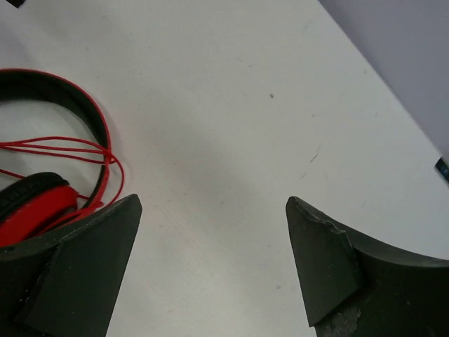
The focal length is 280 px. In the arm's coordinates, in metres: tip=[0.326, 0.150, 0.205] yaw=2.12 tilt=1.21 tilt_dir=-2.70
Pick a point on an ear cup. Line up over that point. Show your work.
Ear cup: at (19, 193)
Spot straight below the gripper: (175, 233)
Gap right in the picture ~ -0.131 m
Gap up in the picture ~ 0.017 m
Picture right, in the arm's axes = (cos(yaw), sin(yaw)) = (cos(2.12), sin(2.12)) = (-0.522, 0.853)
Picture up, in the arm's axes = (-sin(yaw), cos(yaw)) = (-0.853, -0.522)
Move = gap right * picture right + gap up * picture up = -0.131 * (-0.522, 0.853) + 0.017 * (-0.853, -0.522) = (0.054, -0.121) m
Goal = tip + move = (0.326, 0.150) + (0.054, -0.121) = (0.380, 0.029) m
Length of the move = sqrt(0.054**2 + (-0.121)**2) = 0.133 m
Lined up to begin with (within 0.02 m)? 0.133 >= 0.02, so no
